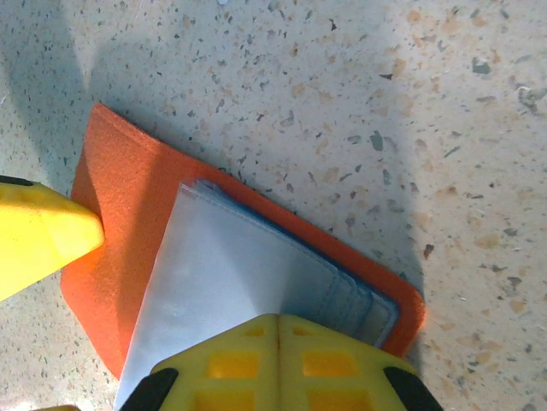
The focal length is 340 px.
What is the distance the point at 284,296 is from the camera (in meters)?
0.093

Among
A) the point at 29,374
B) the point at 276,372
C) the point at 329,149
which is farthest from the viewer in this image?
the point at 29,374

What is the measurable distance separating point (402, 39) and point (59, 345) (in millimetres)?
212

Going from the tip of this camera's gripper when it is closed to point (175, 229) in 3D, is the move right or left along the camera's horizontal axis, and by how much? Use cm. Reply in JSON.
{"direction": "left", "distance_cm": 3.4}

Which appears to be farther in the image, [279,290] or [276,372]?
[279,290]

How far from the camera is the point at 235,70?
0.353 ft

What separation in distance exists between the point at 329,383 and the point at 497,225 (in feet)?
0.160

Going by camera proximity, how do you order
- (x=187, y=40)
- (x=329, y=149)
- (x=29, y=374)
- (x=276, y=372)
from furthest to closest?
(x=29, y=374)
(x=187, y=40)
(x=329, y=149)
(x=276, y=372)

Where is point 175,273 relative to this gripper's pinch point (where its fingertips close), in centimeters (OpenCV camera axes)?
(-3.4, -1.3, 1.8)

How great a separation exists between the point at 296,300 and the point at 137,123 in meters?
0.097

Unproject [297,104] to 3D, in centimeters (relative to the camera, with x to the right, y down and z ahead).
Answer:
(0.6, -3.0, 9.6)

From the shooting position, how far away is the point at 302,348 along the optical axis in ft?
0.234

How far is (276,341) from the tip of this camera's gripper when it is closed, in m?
0.019

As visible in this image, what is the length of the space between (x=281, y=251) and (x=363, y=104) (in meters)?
0.045

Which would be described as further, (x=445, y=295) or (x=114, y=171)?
(x=114, y=171)

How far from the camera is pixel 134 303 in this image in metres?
0.136

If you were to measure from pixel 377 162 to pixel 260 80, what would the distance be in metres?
0.045

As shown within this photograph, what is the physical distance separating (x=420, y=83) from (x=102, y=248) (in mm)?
139

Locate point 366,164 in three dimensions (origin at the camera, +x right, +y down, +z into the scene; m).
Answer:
(0.024, -0.011, 0.086)

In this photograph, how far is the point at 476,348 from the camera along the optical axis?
7.5 centimetres

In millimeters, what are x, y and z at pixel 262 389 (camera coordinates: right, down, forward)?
(-2, 31, 58)

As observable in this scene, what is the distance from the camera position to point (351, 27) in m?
0.087

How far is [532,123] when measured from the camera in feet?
0.222

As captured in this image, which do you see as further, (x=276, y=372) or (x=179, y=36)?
(x=179, y=36)

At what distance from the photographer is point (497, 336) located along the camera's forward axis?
7.3 centimetres

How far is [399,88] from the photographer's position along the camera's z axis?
8.1 centimetres

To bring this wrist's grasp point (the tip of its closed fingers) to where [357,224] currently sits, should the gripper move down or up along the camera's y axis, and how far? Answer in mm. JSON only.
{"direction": "up", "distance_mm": 30}
